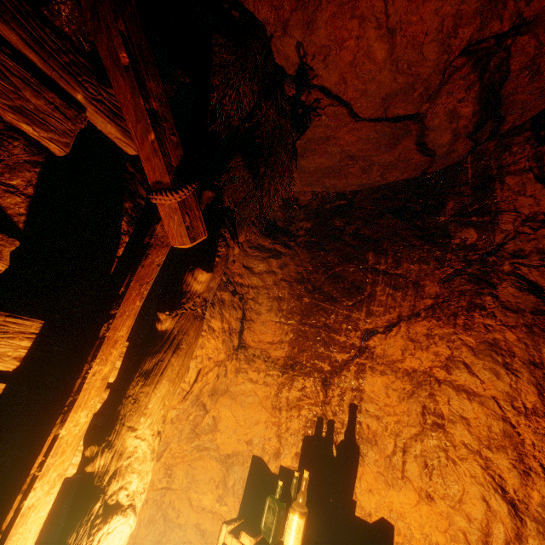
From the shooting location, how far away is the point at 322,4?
1855 mm

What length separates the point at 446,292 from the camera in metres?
2.48

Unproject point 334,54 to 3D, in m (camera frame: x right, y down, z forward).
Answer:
(0.48, -1.70, 2.12)

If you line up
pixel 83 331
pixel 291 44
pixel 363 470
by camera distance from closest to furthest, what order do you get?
pixel 83 331
pixel 291 44
pixel 363 470

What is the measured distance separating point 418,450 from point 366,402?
0.55 metres

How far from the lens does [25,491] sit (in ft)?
3.74

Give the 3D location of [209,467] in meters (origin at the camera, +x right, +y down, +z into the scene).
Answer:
(-0.67, 2.10, 2.93)

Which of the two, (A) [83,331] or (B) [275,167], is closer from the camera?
(A) [83,331]

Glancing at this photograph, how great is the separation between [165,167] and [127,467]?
161 cm

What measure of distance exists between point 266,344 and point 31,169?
99.1 inches

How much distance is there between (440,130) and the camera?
250 centimetres

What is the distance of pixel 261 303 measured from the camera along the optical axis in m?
3.29

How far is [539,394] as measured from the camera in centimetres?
185

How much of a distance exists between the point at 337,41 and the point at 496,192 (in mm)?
1859

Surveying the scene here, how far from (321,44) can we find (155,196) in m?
1.77

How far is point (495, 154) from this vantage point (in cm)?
243

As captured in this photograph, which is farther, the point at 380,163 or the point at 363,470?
the point at 380,163

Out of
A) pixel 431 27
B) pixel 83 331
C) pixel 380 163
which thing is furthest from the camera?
pixel 380 163

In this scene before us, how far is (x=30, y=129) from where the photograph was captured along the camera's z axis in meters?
1.24

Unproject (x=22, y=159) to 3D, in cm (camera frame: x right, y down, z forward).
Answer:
(-136, -61, 148)

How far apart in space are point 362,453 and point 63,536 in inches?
85.7

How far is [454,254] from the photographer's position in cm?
265

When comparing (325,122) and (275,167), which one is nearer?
(275,167)
